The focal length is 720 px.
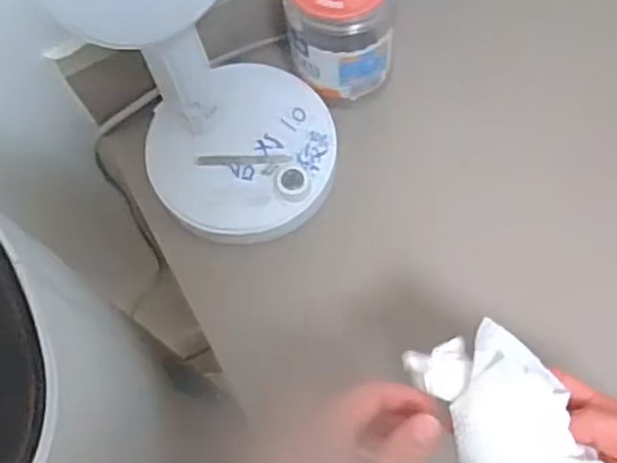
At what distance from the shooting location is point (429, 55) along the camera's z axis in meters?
0.61

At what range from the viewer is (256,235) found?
552mm

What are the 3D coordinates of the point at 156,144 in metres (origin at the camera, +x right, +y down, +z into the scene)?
(-0.119, -0.068, 0.576)

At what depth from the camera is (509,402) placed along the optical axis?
1.185ft

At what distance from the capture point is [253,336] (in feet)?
1.92

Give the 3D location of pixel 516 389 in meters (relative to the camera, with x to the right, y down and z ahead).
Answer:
(0.106, 0.081, 0.360)

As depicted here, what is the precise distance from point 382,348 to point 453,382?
0.497 ft

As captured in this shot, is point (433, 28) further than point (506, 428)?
Yes

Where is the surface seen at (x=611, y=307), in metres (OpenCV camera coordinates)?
(0.234, 0.059, 0.543)

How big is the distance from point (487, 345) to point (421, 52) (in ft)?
1.05

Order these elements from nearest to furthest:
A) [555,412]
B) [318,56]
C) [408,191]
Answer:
[555,412] < [318,56] < [408,191]

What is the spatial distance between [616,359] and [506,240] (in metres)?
0.12

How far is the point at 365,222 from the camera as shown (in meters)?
0.60

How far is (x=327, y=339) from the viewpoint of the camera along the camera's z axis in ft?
1.95

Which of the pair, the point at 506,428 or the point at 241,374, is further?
the point at 241,374

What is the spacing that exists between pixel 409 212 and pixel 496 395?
255mm

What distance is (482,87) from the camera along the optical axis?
1.969 ft

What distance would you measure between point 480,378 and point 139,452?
0.26 metres

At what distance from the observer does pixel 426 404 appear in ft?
1.26

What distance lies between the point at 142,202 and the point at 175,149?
0.05 metres

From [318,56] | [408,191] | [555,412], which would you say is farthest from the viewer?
[408,191]

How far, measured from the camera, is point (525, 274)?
566mm

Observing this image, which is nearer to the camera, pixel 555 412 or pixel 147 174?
pixel 555 412
